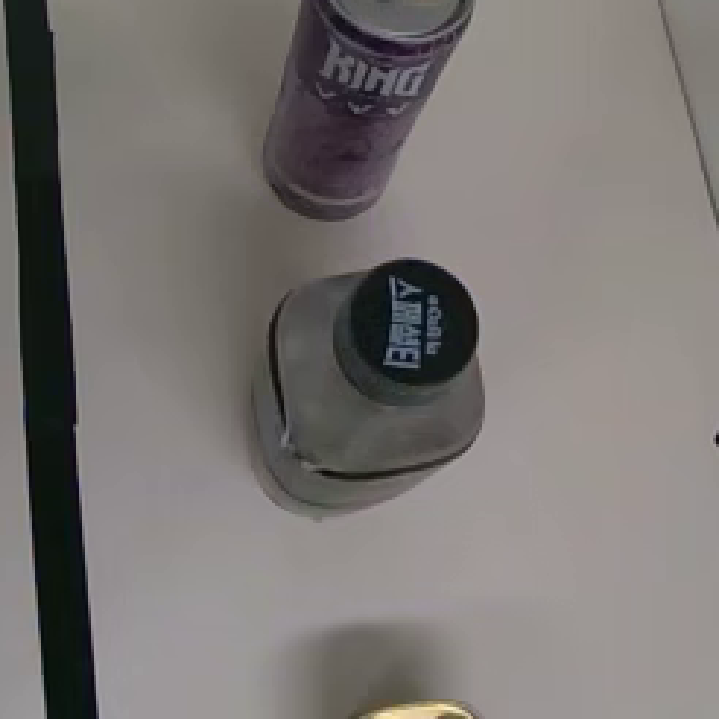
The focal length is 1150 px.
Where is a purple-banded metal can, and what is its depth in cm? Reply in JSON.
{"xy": [387, 13], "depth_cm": 37.7}
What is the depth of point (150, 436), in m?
0.46
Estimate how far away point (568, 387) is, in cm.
50.8
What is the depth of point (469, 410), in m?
0.36
